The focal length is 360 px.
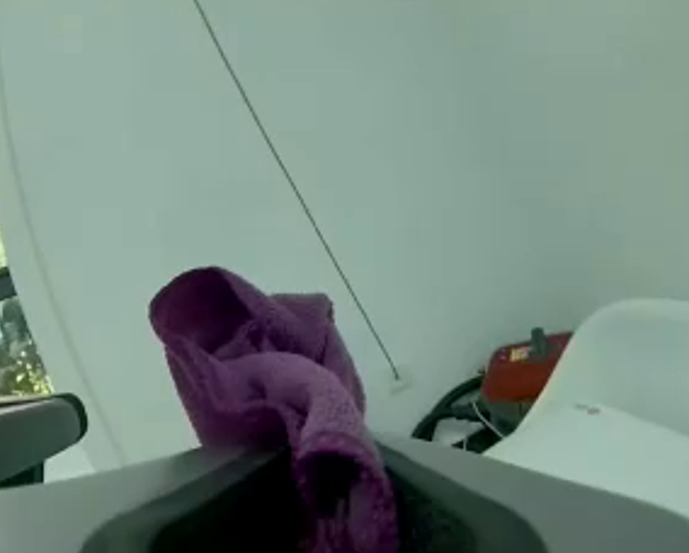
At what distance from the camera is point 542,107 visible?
0.924 meters

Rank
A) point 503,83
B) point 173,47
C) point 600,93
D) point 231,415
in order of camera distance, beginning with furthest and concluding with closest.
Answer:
point 503,83 > point 173,47 > point 600,93 > point 231,415

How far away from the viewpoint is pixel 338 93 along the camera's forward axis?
979mm

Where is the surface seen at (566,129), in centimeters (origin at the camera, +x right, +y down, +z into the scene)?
(61.6, -39.2, 88.0)

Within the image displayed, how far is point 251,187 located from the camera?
3.070 feet

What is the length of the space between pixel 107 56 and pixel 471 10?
1124 millimetres

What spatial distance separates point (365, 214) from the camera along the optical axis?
40.30 inches

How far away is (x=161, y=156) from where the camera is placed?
0.867 meters

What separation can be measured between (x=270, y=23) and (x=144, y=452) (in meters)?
1.294

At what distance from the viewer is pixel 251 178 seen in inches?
36.76

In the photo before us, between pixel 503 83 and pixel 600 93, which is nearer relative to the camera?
pixel 600 93

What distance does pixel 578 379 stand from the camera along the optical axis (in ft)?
2.094

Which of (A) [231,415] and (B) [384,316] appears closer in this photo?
(A) [231,415]

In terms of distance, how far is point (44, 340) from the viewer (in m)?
0.806

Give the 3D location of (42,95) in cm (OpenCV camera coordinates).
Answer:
(-84.2, -49.5, 75.8)

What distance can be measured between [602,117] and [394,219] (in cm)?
61.7

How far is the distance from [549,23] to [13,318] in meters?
1.988

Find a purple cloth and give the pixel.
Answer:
(277, 403)
